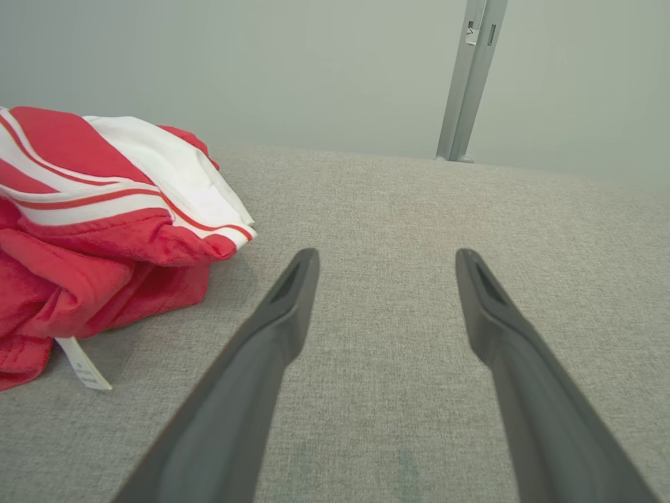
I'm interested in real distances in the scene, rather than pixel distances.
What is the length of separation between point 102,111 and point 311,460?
0.816 meters

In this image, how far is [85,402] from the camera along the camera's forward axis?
0.597ft

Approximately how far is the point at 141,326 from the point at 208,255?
0.069 meters

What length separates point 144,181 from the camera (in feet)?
0.709

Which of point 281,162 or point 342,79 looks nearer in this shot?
point 281,162

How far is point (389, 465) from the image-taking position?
15.9cm

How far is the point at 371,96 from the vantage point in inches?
26.06

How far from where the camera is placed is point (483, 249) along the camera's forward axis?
10.49 inches

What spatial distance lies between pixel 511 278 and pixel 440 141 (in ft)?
1.787

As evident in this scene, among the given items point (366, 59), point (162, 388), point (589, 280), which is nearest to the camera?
point (162, 388)

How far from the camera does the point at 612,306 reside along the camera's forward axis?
221mm

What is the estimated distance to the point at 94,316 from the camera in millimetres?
184

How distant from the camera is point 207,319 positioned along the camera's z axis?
0.218 m

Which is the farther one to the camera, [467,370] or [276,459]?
[467,370]

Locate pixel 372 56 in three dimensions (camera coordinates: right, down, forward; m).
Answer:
(0.069, -0.365, 0.615)

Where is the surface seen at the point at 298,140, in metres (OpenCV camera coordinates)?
(-0.076, -0.238, 0.728)

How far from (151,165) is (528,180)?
1.257ft
